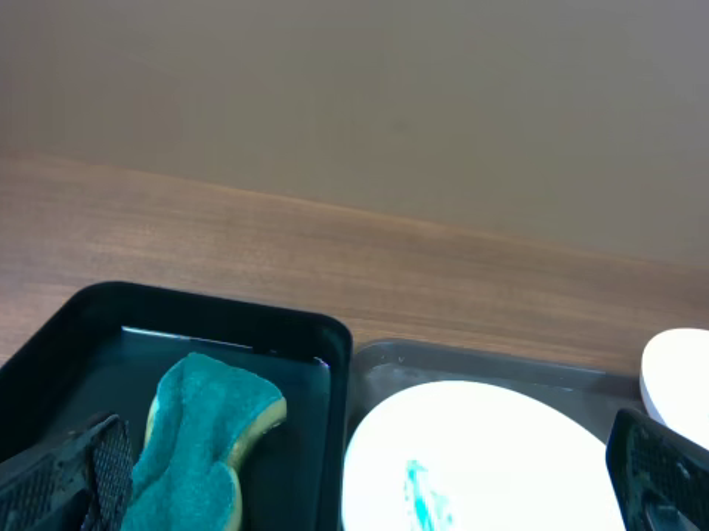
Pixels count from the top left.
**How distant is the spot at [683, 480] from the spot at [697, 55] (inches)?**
24.0

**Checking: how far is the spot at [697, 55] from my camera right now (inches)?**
20.1

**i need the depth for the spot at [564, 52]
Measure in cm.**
51.6

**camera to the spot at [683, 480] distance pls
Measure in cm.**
7.1

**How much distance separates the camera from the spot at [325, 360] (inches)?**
13.9

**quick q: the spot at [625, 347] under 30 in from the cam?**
yep

